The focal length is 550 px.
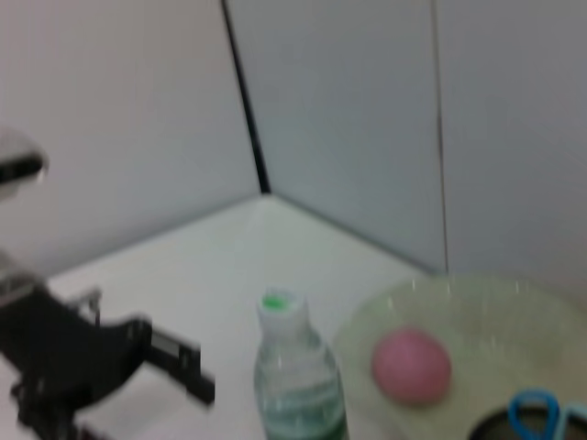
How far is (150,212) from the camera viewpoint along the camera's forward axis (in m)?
0.85

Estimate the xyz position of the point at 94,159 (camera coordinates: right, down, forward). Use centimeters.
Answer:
(-28.6, -8.6, 77.8)

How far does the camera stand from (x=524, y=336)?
505mm

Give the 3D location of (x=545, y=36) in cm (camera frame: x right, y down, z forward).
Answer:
(18.4, -13.9, 42.0)

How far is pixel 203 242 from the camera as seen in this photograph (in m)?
0.81

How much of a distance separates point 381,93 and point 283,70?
193 mm

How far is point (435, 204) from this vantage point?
60.4 centimetres

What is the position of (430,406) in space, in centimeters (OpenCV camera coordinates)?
(10.9, 15.5, 46.7)

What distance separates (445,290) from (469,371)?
8.0 centimetres

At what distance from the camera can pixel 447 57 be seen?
0.51m

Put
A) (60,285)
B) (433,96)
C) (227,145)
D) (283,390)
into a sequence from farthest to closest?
(227,145) → (60,285) → (433,96) → (283,390)

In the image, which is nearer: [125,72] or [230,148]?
[125,72]

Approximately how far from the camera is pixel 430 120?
556mm

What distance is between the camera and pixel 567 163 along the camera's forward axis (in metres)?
0.45

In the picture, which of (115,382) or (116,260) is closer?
(115,382)

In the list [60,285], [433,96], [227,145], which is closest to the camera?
[433,96]

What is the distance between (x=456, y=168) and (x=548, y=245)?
0.11 metres

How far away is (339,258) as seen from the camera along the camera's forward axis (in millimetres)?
712

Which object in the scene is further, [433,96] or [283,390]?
[433,96]

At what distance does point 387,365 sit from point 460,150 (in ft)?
0.72

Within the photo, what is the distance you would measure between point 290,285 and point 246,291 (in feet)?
0.18

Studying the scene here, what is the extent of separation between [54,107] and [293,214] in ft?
1.18

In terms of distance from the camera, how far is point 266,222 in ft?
2.75
